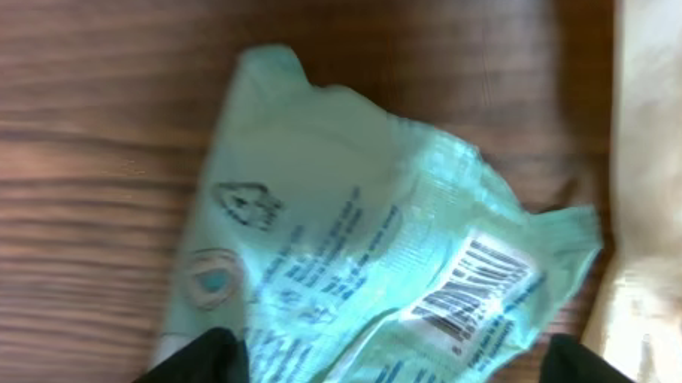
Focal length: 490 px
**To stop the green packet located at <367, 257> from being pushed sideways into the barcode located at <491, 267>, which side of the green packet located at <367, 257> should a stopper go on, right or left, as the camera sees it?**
Right.

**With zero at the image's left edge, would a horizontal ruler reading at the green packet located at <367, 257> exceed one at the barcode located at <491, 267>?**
No.

